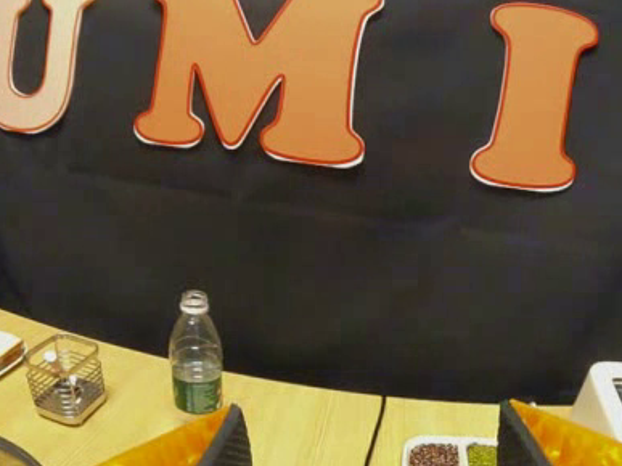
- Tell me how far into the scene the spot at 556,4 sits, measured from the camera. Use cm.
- Roughly 51.1 cm.
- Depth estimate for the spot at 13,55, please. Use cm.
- Roughly 61.7 cm.
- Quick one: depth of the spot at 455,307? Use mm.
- Roughly 643 mm.
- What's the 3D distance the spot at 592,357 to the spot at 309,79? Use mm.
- Roughly 585 mm.
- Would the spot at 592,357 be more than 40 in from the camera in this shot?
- Nope.
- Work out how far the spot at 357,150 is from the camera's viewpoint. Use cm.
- Roughly 58.8 cm.
